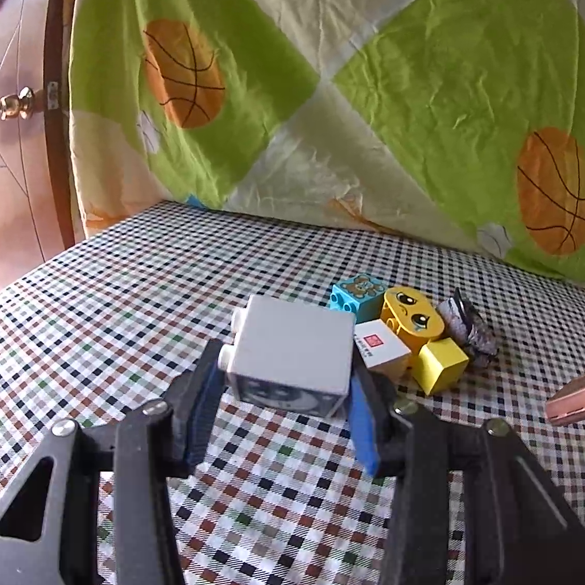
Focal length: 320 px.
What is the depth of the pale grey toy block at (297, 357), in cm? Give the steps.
True size: about 3.8 cm
Opposite edges: (233, 345), (351, 367)
Apparent size = sqrt((351 - 233)^2 + (367 - 345)^2) = 120 px
Distance = focal length * true size / apparent size = 320 * 3.8 / 120 = 10.1 cm
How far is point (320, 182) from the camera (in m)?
0.397
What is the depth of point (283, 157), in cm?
39.1
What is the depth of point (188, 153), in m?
0.401
